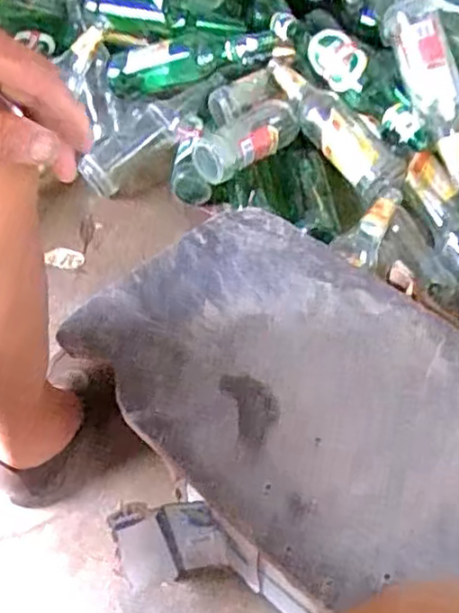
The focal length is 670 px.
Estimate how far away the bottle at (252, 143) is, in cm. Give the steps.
Edges: (195, 168), (295, 115)
Real size ≈ 16.8 cm
Size in the image = √((295 - 195)² + (168 - 115)²) = 113 px
Distance = focal length × real size / size in the image = 670 × 16.8 / 113 = 99.6 cm
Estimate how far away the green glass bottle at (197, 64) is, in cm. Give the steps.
Edges: (107, 83), (278, 41)
Real size ≈ 27.4 cm
Size in the image = √((278 - 107)² + (83 - 41)²) = 176 px
Distance = focal length × real size / size in the image = 670 × 27.4 / 176 = 104.3 cm
